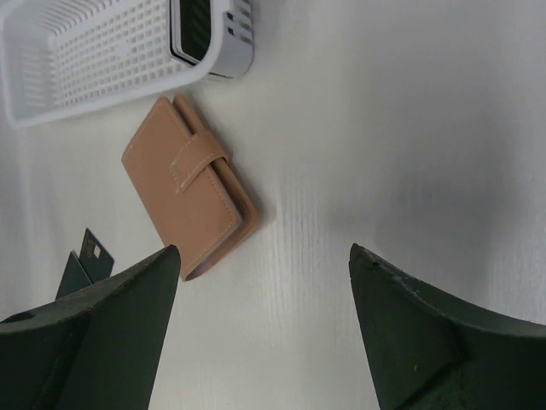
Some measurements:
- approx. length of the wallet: 10.8 centimetres
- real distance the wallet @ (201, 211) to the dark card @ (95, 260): 17.8 centimetres
